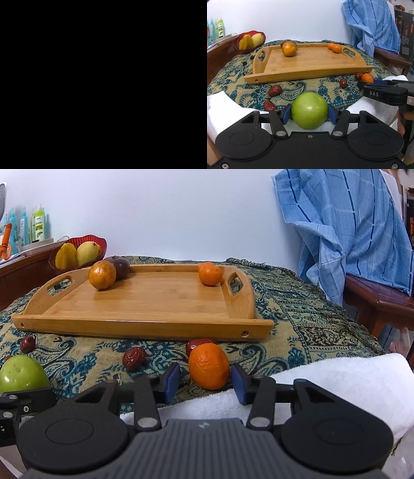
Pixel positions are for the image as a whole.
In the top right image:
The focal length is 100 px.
the bamboo tray at (x=308, y=62) camera depth: 12 inches.
nearer of point (x=296, y=134) and the green apple at (x=309, y=110): Point (x=296, y=134).
closest between the blue cloth at (x=374, y=24) and the red bowl at (x=237, y=45): The red bowl.
depth at point (x=276, y=23): 25 inches.
greater camera distance (point (x=260, y=17), point (x=357, y=94)): Point (x=260, y=17).
